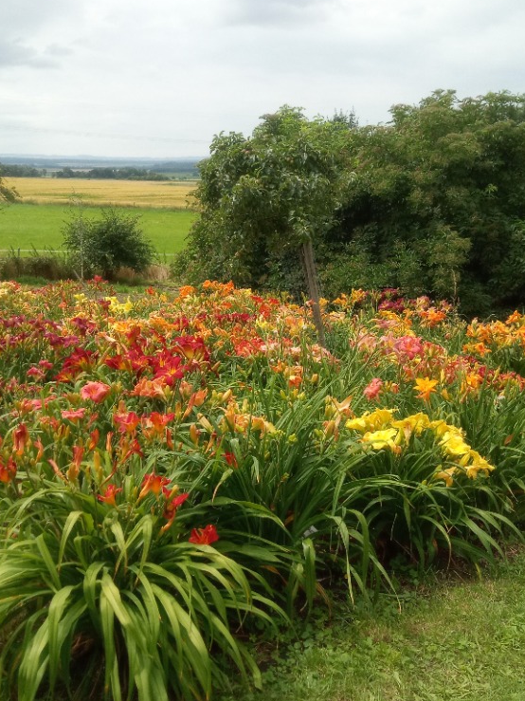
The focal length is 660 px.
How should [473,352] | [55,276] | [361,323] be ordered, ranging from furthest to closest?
[55,276], [361,323], [473,352]

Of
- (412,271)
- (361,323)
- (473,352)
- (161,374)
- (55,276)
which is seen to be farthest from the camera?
(55,276)

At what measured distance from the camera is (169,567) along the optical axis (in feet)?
7.75

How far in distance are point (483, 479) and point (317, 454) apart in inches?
38.9

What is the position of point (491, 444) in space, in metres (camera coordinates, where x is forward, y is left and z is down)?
(3.44, -1.19, 0.49)

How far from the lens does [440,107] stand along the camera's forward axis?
10.8 meters

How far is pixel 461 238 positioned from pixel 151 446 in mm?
8228

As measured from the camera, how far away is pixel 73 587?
83.0 inches

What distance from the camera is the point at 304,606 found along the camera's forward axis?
2.75m

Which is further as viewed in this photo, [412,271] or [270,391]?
[412,271]

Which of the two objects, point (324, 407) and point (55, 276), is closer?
point (324, 407)

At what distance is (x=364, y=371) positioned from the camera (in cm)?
421

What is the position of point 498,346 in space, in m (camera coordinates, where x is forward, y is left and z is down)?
(4.95, -1.76, -0.03)

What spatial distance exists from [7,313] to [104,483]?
4.98 meters

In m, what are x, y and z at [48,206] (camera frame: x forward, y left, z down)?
(41.79, 13.38, -8.99)

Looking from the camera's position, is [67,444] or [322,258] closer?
[67,444]

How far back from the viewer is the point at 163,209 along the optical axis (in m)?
42.8

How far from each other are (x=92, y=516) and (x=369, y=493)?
1343mm

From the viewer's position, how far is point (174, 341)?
13.3 feet

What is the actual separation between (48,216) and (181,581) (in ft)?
121

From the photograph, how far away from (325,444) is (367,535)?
1.51 feet

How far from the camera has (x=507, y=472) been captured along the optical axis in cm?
347

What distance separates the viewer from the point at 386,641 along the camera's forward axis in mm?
2590
